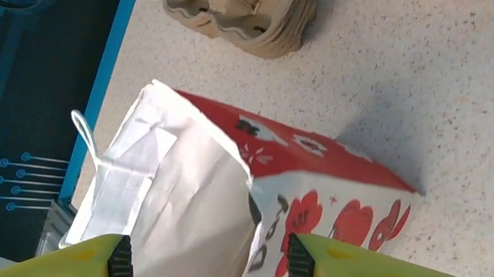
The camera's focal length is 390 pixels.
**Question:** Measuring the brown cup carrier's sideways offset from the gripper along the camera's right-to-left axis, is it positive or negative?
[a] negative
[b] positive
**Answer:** [a]

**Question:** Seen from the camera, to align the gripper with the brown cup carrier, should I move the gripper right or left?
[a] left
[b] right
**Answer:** [b]

